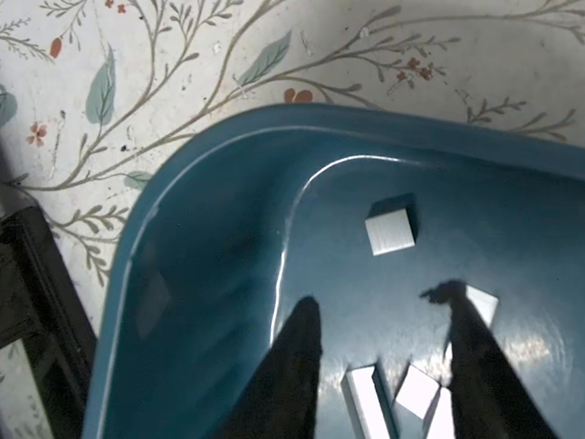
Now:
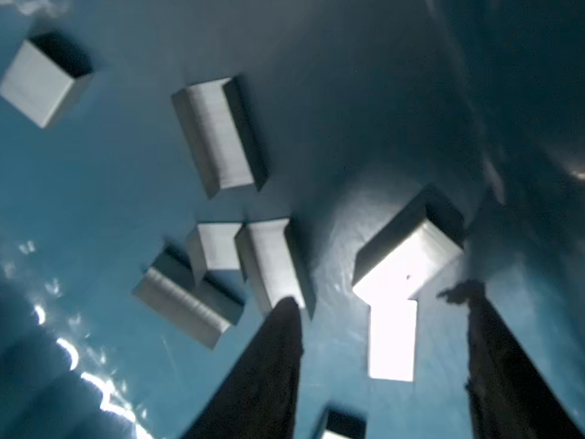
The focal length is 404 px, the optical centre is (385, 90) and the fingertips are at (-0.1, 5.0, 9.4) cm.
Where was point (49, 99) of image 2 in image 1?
[389, 242]
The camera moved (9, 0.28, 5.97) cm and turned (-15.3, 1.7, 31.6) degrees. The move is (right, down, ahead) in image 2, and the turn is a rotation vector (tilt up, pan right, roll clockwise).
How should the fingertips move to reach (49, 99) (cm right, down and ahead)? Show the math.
In image 1: (389, 242)
Lens distortion: small
Corrected for the turn = (389, 242) rotated by (15.3, -1.7, -31.6) degrees = (424, 113)
Shift in x = 424 - 49 = 375 px
Pixels from centre = 424 - 385 = 39 px
Depth = (focal length * move right - pixels from centre * move ahead) / shift = (404 * 9 - 39 * 5.97) / 375 = (3636 - 232.83) / 375 = 3403.17 / 375 = 9.1 cm
Right of the camera = (x - centre x) * depth / focal length = (49 - 385) * 9.1 / 404 = -7.6 cm
Down from the camera = (y - centre y) * depth / focal length = (99 - 90) * 9.1 / 404 = 0.2 cm
Offset = (right, down, depth) - fingertips = (-7.6, 0.2, 9.1) - (-0.1, 5.0, 9.4) = (-7.5, -4.8, -0.3) cm
Is that point where the fingertips would close? no
